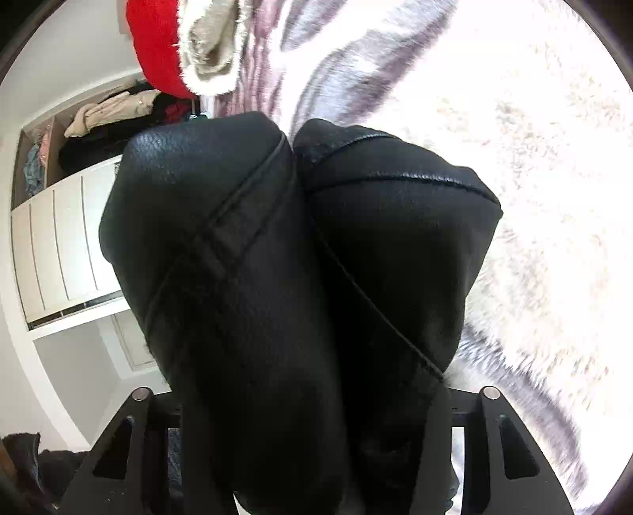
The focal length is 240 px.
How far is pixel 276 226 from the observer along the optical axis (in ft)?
0.202

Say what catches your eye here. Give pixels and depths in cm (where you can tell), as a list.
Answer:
- red garment (158, 44)
- jacket (237, 238): 5.5 cm
- white wardrobe (59, 246)

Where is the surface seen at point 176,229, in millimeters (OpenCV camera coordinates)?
(-33, -9, 50)

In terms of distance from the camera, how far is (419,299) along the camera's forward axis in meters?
0.064

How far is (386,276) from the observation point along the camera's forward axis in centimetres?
6.5

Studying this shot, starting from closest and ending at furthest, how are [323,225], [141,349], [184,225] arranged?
1. [184,225]
2. [323,225]
3. [141,349]

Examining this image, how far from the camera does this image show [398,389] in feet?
0.212

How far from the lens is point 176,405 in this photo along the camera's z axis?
0.237 ft

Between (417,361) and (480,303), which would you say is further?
(480,303)

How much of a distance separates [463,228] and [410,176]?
0.021 m

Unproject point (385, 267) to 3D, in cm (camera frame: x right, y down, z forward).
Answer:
(1.7, 0.0, 6.5)

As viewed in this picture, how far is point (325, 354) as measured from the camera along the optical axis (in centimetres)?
6.5

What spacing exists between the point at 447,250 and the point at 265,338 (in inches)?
2.03

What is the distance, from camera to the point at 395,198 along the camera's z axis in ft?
0.199

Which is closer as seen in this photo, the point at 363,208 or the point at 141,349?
the point at 363,208

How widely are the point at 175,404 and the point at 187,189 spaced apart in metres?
0.078

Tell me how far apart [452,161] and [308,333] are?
4.23 inches

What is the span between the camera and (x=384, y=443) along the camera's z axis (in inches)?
2.47
